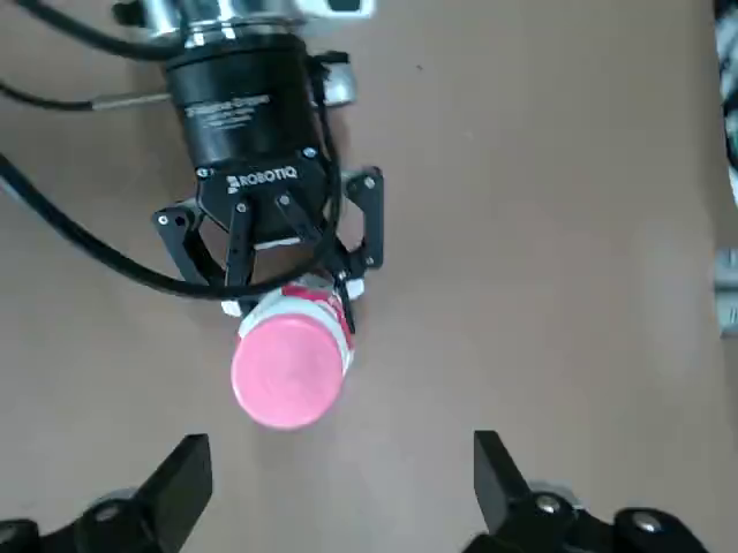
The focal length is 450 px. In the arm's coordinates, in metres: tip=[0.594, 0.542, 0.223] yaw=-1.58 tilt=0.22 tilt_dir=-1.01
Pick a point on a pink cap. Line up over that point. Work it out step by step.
Pink cap: at (288, 363)
Where the gripper would land: (314, 346)
Offset right in the image: about -0.019 m
Offset up in the image: about 0.022 m, after correcting for the viewing angle (in raw pixels, the point is below the landing spot)
Image right, in the arm's axes = (cos(yaw), sin(yaw)) = (cos(-1.58), sin(-1.58)) = (-0.009, -1.000)
Image up, in the arm's axes = (-sin(yaw), cos(yaw)) = (1.000, -0.009)
Move = offset right * image right + offset up * image up = -0.019 * (-0.009, -1.000) + 0.022 * (1.000, -0.009) = (0.022, 0.019) m
New position = tip + move = (0.594, 0.542) + (0.022, 0.019) = (0.616, 0.561) m
Length of the move = sqrt(0.022^2 + 0.019^2) = 0.029 m
Lined up to begin with (within 0.02 m)? 0.029 >= 0.02, so no
